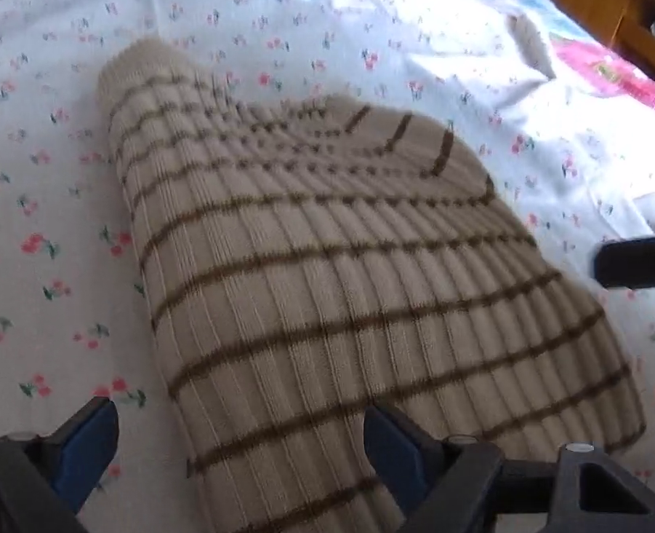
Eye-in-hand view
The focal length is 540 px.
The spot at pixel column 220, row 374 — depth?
It's roughly 164 mm from the lens.
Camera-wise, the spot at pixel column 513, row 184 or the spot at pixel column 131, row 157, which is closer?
The closer one is the spot at pixel column 131, row 157.
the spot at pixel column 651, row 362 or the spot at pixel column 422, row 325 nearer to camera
That's the spot at pixel column 422, row 325.
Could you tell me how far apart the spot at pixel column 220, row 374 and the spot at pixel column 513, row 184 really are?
Roughly 289 mm.
